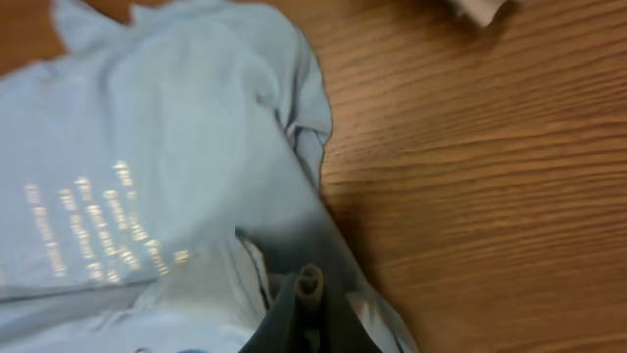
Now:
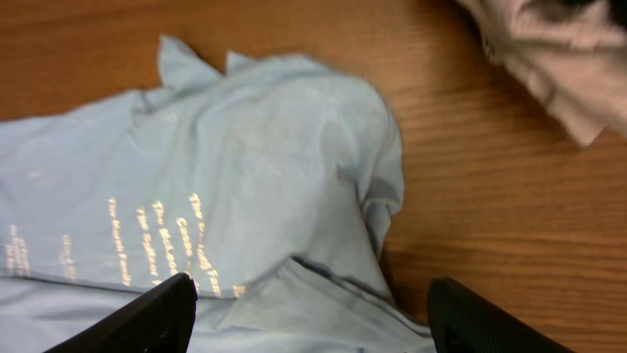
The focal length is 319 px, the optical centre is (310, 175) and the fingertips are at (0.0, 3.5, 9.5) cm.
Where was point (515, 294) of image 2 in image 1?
[459, 202]
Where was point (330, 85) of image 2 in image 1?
[235, 15]
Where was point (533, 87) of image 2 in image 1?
out of view
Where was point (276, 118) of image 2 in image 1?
[187, 57]
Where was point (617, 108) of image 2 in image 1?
out of view
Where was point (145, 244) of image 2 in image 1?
[73, 227]
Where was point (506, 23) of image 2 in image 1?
out of view
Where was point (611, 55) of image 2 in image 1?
out of view
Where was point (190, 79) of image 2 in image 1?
[93, 37]
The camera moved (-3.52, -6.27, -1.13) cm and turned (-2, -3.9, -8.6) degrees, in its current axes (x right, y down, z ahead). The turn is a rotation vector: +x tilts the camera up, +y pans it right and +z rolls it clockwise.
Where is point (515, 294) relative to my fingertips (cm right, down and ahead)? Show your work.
Match in image 1: (459, 202)
Lens distortion: small
Corrected for the turn = (459, 202) rotated by (2, 3.9, 8.6) degrees = (481, 216)
Parallax in y = 216 − 294 = -78 px
Pixels from centre = 216 − 175 = 41 px
Depth = (focal length × move down − pixels from centre × move ahead) ÷ parallax = (319 × (-6.27) − 41 × (-1.13)) ÷ (-78) = (-2000.13 − (-46.33)) ÷ (-78) = -1953.8 ÷ (-78) = 25.0 cm
Right of the camera ≈ 16.3 cm
Down from the camera ≈ 9.5 cm
From the fingertips = (right, down, depth) − fingertips = (16.3, 9.5, 25.0) − (0.0, 3.5, 9.5) = (16.3, 6.0, 15.5) cm
Between the fingers? no
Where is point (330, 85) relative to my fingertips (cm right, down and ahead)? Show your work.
Match in image 1: (235, 15)
Lens distortion: small
Corrected for the turn = (235, 15) rotated by (2, 3.9, 8.6) degrees = (282, -5)
Parallax in y = -5 − 85 = -90 px
Pixels from centre = -5 − 175 = -180 px
Depth = (focal length × move down − pixels from centre × move ahead) ÷ parallax = (319 × (-6.27) − (-180) × (-1.13)) ÷ (-90) = (-2000.13 − 203.4) ÷ (-90) = -2203.53 ÷ (-90) = 24.5 cm
Right of the camera = (x − centre x) × depth ÷ focal length = (330 − 310) × 24.5 ÷ 319 = 1.5 cm
Down from the camera = (y − centre y) × depth ÷ focal length = (85 − 175) × 24.5 ÷ 319 = -6.9 cm
From the fingertips = (right, down, depth) − fingertips = (1.5, -6.9, 24.5) − (0.0, 3.5, 9.5) = (1.5, -10.4, 15.0) cm
Between the fingers? no
